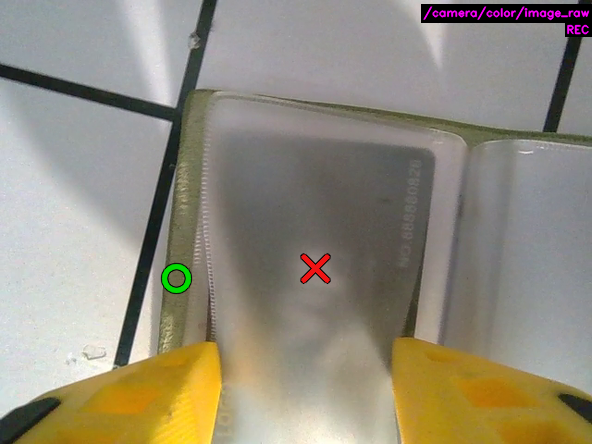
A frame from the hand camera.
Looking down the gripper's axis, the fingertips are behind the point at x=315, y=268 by 10 mm.
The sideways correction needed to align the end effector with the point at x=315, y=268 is 3 mm right.
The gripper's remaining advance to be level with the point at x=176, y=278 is 14 mm.
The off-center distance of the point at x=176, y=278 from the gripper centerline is 35 mm left.
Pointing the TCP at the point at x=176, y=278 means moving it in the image up.
